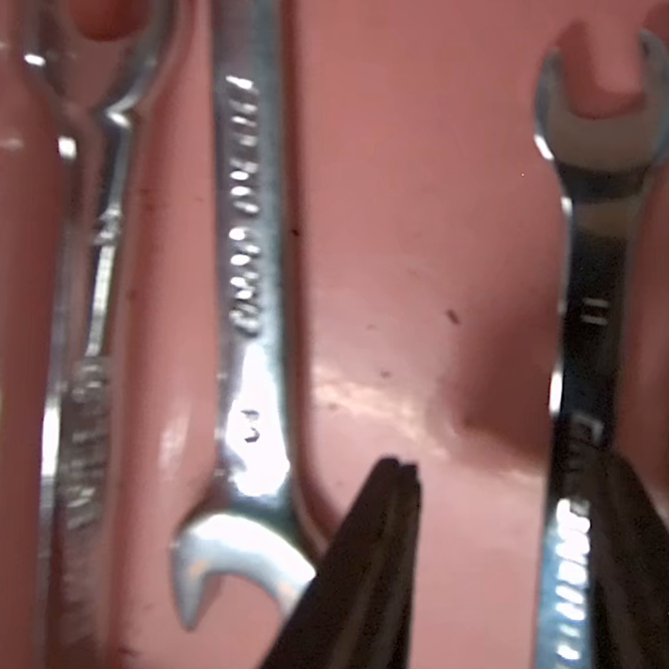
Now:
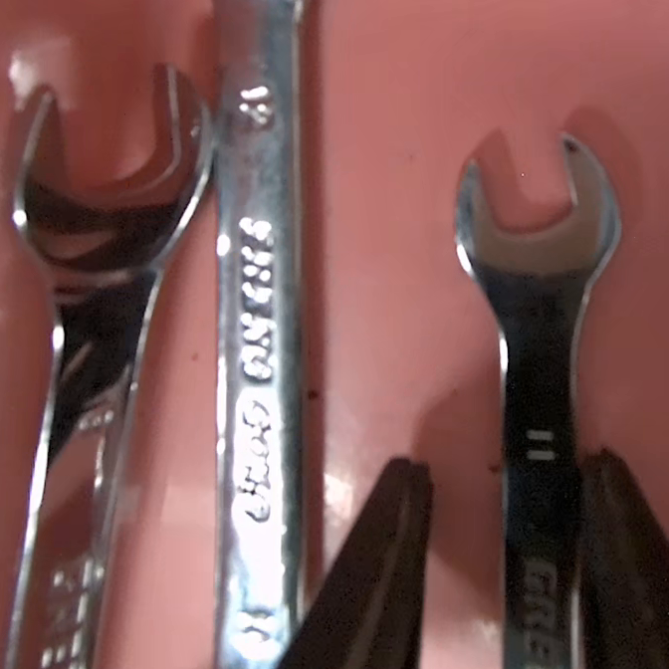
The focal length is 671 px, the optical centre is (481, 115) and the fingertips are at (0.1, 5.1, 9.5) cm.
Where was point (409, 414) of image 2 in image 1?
[388, 249]
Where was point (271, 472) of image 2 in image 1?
[261, 293]
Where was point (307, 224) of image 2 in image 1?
[286, 80]
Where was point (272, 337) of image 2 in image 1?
[258, 178]
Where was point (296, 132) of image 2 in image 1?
out of view
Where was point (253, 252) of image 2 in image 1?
[240, 104]
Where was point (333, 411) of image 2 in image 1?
[314, 244]
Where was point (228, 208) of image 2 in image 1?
[217, 64]
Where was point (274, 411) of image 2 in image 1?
[262, 241]
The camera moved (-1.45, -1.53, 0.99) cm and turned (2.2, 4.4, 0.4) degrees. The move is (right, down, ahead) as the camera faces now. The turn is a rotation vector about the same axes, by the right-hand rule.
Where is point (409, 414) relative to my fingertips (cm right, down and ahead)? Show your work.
In image 1: (388, 249)
Lens distortion: small
With the camera's turn undone = (388, 249) rotated by (-2.2, -4.4, -0.4) degrees = (335, 279)
Shift in y = 279 - 414 = -135 px
Pixels from centre = 279 - 115 = 164 px
Depth = (focal length * move down - pixels from centre * move ahead) / shift = (671 * (-1.53) - 164 * 0.99) / (-135) = (-1026.63 - 162.36) / (-135) = -1188.99 / (-135) = 8.8 cm
Right of the camera: about -1.0 cm
Down from the camera: about 3.7 cm
From the fingertips = (right, down, depth) - fingertips = (-1.0, 3.7, 8.8) - (0.1, 5.1, 9.5) = (-1.1, -1.4, -0.7) cm
If I closed now, would that point be between the fingertips? maybe
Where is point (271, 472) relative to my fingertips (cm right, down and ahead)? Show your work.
In image 1: (261, 293)
Lens distortion: small
With the camera's turn undone = (261, 293) rotated by (-2.2, -4.4, -0.4) degrees = (201, 328)
Shift in y = 328 - 472 = -144 px
Pixels from centre = 328 - 115 = 213 px
Depth = (focal length * move down - pixels from centre * move ahead) / shift = (671 * (-1.53) - 213 * 0.99) / (-144) = (-1026.63 - 210.87) / (-144) = -1237.5 / (-144) = 8.6 cm
Right of the camera: about -2.7 cm
Down from the camera: about 4.3 cm
From the fingertips = (right, down, depth) - fingertips = (-2.7, 4.3, 8.6) - (0.1, 5.1, 9.5) = (-2.8, -0.8, -0.9) cm
If I closed now, would that point be between the fingertips? maybe
